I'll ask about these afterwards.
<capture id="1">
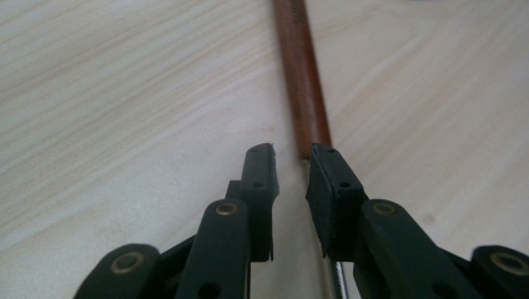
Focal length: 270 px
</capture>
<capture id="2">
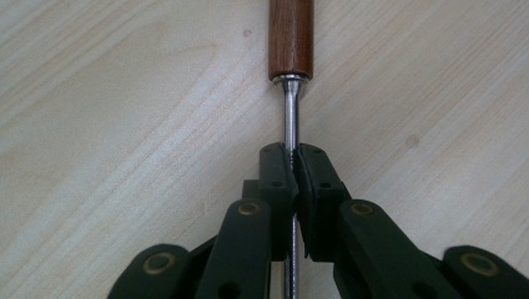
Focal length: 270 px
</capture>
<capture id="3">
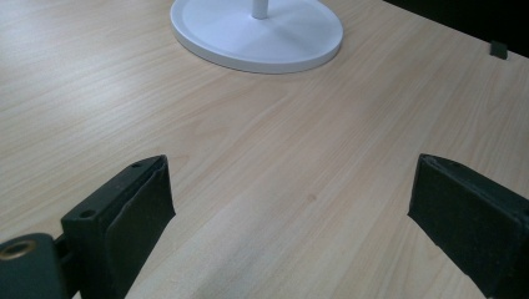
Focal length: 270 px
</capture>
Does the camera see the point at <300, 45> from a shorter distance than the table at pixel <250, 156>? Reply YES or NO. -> NO
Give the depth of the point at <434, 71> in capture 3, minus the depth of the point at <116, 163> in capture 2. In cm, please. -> 20.5 cm
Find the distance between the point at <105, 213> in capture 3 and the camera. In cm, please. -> 6.1 cm
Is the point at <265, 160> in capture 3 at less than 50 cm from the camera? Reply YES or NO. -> YES
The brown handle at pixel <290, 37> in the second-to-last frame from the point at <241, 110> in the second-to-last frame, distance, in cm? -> 3.5 cm
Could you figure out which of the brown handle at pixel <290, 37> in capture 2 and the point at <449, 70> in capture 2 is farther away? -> The point at <449, 70> in capture 2
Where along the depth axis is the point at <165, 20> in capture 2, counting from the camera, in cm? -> 11.1 cm
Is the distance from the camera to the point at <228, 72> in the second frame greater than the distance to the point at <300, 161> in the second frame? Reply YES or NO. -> YES
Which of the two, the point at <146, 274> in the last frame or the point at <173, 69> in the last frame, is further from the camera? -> The point at <173, 69> in the last frame
